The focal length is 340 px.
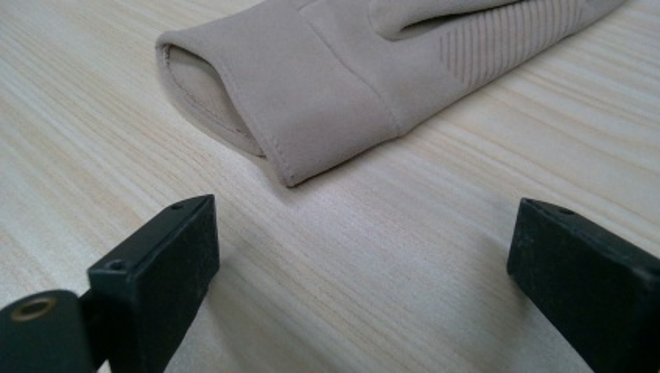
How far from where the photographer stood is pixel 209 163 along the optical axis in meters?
0.12

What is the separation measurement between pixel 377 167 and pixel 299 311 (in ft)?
0.18

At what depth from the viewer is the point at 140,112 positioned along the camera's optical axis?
13.2 cm

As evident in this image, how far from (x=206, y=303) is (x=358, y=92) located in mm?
86

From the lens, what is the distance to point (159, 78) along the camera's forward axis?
0.460ft

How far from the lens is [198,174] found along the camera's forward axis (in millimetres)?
118

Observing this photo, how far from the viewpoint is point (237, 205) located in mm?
113

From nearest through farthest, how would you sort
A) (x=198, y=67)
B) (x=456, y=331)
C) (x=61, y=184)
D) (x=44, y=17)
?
(x=456, y=331) < (x=61, y=184) < (x=198, y=67) < (x=44, y=17)

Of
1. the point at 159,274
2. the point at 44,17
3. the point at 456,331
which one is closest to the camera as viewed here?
the point at 159,274

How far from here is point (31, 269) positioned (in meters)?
0.10

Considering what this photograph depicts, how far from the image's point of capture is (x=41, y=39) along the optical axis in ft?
0.50

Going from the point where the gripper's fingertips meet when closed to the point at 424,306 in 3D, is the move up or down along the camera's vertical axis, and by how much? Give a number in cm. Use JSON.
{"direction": "down", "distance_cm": 2.9}

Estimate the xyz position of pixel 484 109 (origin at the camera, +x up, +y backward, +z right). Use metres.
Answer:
(0.030, -0.133, 0.061)

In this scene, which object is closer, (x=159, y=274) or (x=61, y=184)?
(x=159, y=274)

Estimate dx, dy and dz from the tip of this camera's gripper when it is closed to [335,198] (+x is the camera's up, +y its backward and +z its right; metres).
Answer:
(0.002, -0.003, -0.007)

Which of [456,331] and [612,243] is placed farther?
[456,331]

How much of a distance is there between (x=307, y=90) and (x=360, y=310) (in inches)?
2.98

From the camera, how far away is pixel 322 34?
127 millimetres

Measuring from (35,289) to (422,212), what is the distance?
4.78 inches

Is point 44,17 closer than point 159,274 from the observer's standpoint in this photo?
No

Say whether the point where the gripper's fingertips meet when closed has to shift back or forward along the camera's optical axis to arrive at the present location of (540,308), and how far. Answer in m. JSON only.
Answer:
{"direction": "back", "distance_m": 0.034}

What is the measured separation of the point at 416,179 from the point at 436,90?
3.7cm

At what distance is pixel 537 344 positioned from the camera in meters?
0.10

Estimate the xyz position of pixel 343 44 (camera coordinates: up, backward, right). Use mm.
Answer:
(52, -125, 5)

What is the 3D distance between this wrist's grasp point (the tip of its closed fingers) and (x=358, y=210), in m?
0.002

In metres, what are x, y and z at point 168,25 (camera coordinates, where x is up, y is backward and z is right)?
(0.074, -0.155, -0.074)

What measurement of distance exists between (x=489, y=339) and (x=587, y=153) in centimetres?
8.0
